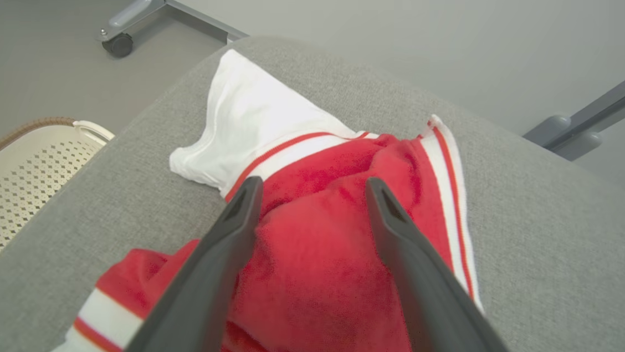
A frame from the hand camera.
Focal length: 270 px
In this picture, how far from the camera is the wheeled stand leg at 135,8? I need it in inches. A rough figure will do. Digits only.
31
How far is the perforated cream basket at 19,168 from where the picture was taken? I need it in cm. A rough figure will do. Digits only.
41
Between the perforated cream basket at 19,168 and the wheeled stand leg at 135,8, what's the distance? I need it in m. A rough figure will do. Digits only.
0.62
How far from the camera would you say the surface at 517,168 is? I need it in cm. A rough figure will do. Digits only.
24
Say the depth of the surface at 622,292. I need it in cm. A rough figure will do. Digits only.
19
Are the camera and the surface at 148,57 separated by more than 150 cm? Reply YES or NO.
NO.
